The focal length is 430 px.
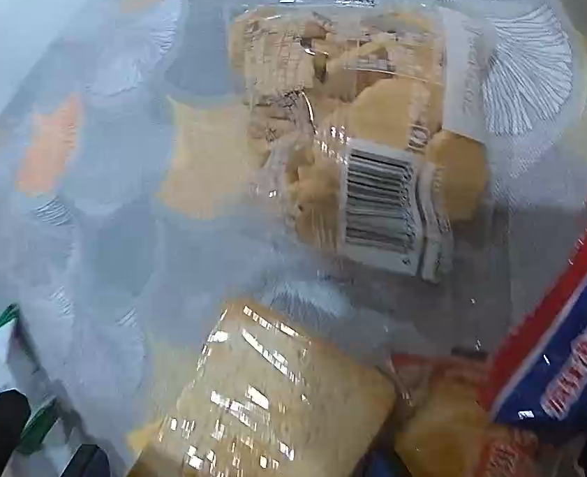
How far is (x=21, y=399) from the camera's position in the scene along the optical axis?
0.157 metres

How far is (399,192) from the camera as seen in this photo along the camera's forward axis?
0.330 feet

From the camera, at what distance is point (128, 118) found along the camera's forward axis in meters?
0.165

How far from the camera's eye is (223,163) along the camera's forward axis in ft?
0.500

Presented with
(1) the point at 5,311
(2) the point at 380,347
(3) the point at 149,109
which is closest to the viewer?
(2) the point at 380,347

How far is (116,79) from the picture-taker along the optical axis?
0.548 feet

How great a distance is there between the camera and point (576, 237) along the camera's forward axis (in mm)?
115

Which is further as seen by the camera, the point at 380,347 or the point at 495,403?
the point at 380,347

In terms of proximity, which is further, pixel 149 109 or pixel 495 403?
pixel 149 109

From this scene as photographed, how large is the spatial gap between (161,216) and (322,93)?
0.086 m

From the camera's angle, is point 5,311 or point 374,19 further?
point 5,311

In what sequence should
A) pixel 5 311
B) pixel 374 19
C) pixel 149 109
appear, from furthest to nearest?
pixel 5 311 > pixel 149 109 > pixel 374 19

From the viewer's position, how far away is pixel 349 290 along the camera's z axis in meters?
0.140

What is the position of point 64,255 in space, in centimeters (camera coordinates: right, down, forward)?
(-10.5, 0.4, 18.0)

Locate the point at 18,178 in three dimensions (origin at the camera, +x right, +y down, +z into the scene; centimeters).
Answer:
(-13.9, -3.9, 19.1)

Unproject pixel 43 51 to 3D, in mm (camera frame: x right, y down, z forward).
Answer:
(-130, -113, 195)

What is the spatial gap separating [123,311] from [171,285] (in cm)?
2.9

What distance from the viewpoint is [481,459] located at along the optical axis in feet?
0.334

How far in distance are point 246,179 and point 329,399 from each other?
0.081 metres

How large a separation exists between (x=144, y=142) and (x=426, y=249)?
4.57 inches

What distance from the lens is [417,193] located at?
10.1 centimetres

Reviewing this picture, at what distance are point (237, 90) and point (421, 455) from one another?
13.3 cm

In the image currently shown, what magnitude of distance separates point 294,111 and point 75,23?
0.515ft
